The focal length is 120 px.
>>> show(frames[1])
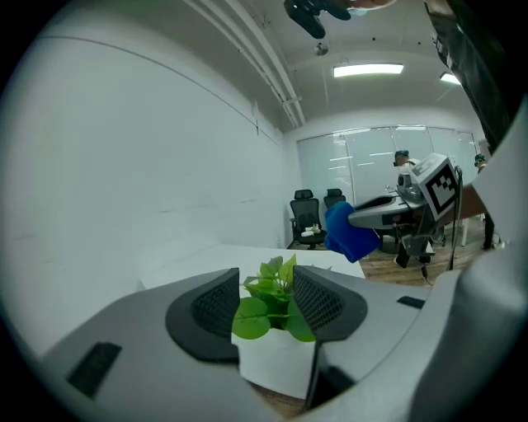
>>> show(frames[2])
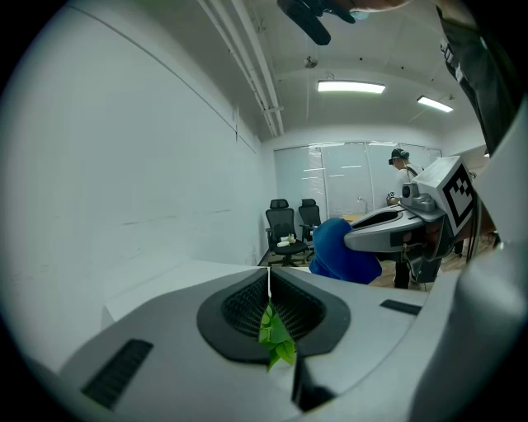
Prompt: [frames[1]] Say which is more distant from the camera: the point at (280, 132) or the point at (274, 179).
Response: The point at (280, 132).

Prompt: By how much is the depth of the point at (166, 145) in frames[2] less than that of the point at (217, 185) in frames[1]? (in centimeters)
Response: 33 cm.

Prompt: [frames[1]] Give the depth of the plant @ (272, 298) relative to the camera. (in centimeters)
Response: 17 cm.

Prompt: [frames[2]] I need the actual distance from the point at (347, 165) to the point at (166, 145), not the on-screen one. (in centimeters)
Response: 289 cm.

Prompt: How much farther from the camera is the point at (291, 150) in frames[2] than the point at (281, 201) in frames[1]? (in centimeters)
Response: 36 cm.

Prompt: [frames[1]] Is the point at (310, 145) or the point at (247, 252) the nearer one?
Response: The point at (247, 252).

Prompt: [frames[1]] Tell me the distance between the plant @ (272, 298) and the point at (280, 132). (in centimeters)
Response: 280 cm.

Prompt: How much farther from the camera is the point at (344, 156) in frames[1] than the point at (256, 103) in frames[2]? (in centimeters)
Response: 52 cm.

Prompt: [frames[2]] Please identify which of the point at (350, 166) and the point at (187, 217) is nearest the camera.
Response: The point at (187, 217).

